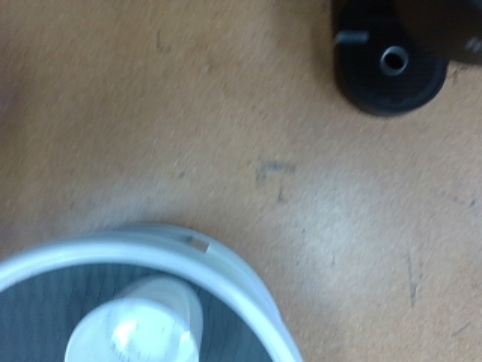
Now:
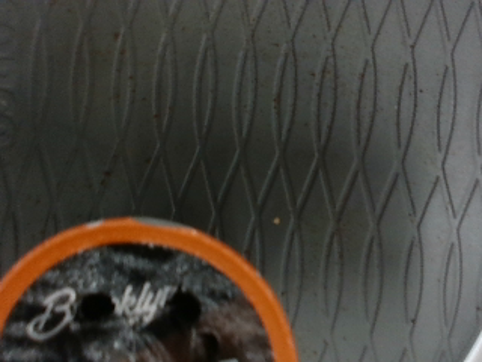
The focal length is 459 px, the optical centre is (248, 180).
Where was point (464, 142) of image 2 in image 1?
out of view
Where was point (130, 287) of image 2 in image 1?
out of view
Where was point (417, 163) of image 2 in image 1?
out of view
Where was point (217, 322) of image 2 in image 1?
out of view
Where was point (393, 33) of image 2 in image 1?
out of view
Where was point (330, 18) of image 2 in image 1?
out of view
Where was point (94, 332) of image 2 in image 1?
out of view
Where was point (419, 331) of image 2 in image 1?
out of view
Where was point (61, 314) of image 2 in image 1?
out of view
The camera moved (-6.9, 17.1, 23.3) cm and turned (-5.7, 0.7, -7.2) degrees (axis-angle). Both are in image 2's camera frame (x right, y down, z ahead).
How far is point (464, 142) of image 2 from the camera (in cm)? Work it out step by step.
Match in image 1: out of view, so can't triangulate
Depth by eye ≈ 11.6 cm
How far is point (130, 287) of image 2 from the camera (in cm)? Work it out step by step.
Match in image 1: out of view, so can't triangulate
Depth by eye ≈ 7.2 cm
